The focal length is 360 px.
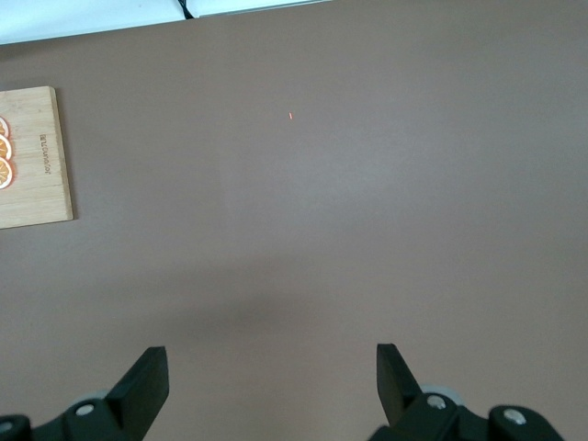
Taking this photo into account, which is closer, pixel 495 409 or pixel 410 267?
pixel 495 409

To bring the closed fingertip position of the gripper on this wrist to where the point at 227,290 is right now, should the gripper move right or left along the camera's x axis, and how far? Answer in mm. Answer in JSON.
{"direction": "left", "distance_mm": 114}

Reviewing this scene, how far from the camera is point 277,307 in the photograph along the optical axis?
2.107 ft

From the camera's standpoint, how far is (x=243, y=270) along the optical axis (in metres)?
0.641

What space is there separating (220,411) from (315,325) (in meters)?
0.236

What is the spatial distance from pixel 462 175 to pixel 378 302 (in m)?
0.272

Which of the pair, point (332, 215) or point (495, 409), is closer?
point (495, 409)

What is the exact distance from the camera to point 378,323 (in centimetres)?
64.0

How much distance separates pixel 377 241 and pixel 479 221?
0.185 m

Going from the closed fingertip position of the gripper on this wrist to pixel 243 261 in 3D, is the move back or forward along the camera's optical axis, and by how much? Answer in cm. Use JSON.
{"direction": "forward", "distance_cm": 47.7}

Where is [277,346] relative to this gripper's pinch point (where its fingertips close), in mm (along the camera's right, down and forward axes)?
(-23, 167, 480)

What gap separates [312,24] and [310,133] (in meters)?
0.194

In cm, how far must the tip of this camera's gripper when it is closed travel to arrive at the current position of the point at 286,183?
48.9

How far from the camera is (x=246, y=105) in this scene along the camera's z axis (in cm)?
63.2

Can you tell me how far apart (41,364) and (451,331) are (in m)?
0.754

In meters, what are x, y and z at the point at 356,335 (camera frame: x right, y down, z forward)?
(0.109, 0.206, 0.641)

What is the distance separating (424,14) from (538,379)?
68.8 cm

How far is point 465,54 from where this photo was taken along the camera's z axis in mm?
623

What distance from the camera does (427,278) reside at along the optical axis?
0.636 metres

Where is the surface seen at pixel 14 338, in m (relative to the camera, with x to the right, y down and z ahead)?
(-0.522, 0.216, 0.651)

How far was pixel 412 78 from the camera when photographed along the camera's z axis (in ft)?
2.054

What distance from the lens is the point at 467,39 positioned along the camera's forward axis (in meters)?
0.622

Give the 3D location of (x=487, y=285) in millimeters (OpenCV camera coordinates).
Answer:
(343, 114, 635)

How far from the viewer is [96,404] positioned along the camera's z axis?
0.104 m
